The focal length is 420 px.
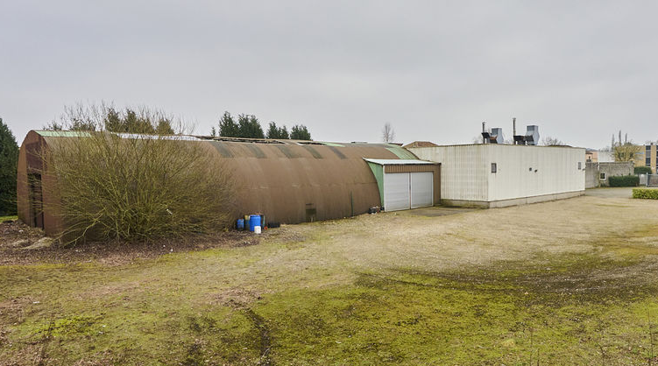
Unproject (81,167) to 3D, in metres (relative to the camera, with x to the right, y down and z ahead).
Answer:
(-6.62, -0.37, 12.68)

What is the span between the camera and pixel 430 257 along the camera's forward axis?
35.2ft

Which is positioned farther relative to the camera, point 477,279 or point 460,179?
point 460,179

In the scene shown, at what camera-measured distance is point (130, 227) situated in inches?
513

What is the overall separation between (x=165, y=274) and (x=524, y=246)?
9.59 meters

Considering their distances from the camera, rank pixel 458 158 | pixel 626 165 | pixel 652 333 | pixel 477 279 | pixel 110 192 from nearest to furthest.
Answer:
pixel 652 333, pixel 477 279, pixel 110 192, pixel 458 158, pixel 626 165

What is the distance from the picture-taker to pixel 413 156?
24368 millimetres

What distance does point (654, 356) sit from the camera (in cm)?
450

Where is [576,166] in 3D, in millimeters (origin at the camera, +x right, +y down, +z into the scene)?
(18037, -1170, 28343)

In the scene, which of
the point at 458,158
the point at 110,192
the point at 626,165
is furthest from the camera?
the point at 626,165

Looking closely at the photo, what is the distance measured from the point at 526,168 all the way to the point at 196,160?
1865cm

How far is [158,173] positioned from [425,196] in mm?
13982

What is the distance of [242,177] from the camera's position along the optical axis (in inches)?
657

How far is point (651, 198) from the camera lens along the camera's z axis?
23.9 meters

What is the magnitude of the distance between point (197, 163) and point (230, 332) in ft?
28.4

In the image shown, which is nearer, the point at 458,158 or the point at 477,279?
the point at 477,279

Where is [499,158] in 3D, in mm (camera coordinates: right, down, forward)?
(9438, -1345, 22007)

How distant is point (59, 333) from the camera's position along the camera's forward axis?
263 inches

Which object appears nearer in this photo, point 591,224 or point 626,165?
point 591,224

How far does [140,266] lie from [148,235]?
2.23 meters

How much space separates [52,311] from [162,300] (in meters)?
1.68

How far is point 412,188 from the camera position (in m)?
21.8

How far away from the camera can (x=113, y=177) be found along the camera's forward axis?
41.5ft
